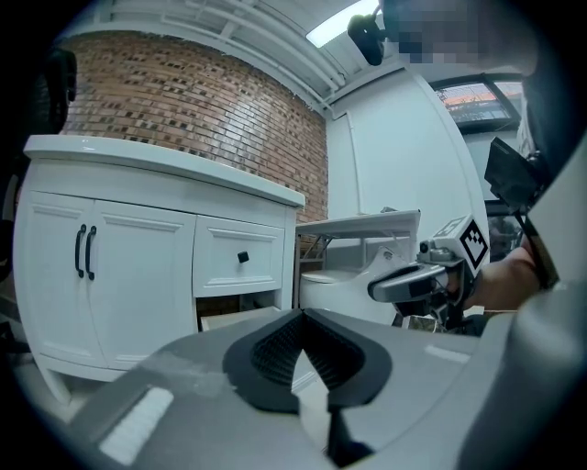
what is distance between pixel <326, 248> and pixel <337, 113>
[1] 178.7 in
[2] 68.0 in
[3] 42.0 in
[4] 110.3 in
[2]
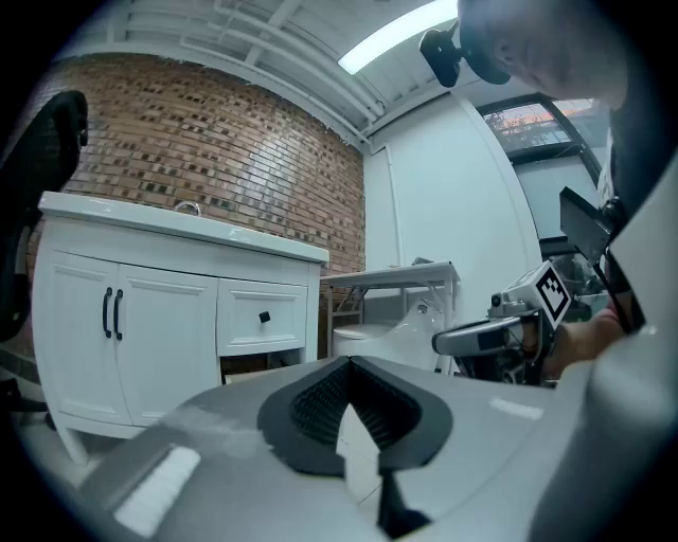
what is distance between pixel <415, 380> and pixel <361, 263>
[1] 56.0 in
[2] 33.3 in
[1]
